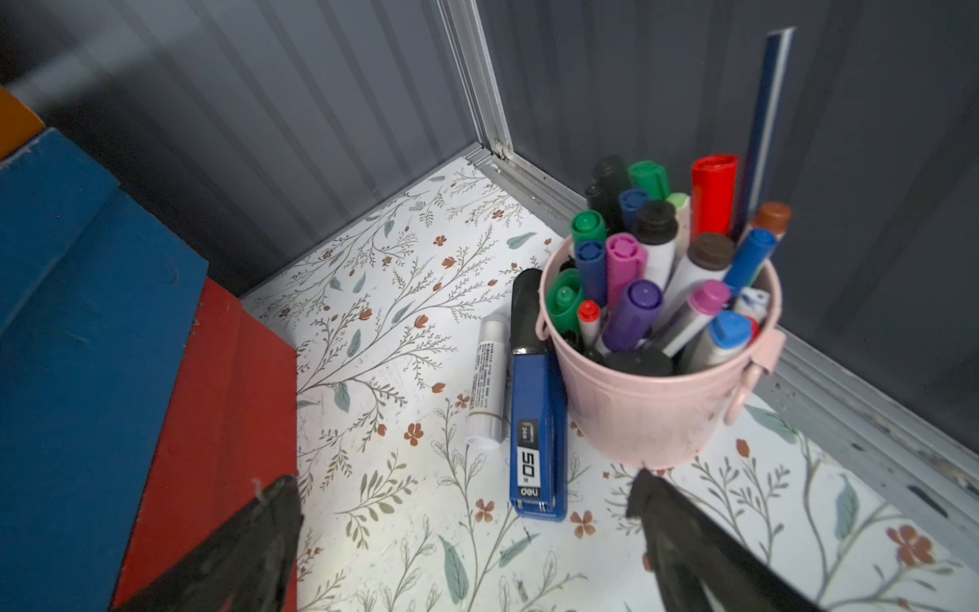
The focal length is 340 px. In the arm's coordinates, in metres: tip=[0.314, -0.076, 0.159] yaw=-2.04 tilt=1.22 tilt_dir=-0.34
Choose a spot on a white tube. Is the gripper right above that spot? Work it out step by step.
White tube: at (484, 419)
Spot straight below the gripper: (557, 567)
Gap right in the picture ≈ -0.035 m
Gap up in the picture ≈ 0.078 m
Picture right, in the arm's axes = (cos(yaw), sin(yaw)) = (cos(-2.04), sin(-2.04)) = (-0.452, -0.892)
Picture up, in the arm's axes = (-sin(yaw), cos(yaw)) = (0.892, -0.452)
Move = gap right * picture right + gap up * picture up = -0.035 * (-0.452, -0.892) + 0.078 * (0.892, -0.452) = (0.085, -0.004) m
New position = tip + move = (0.314, -0.076) + (0.085, -0.004) = (0.399, -0.080) m
Distance to move = sqrt(0.085^2 + (-0.004)^2) = 0.085 m
Lined up (within 0.02 m)? 0.085 >= 0.02, so no
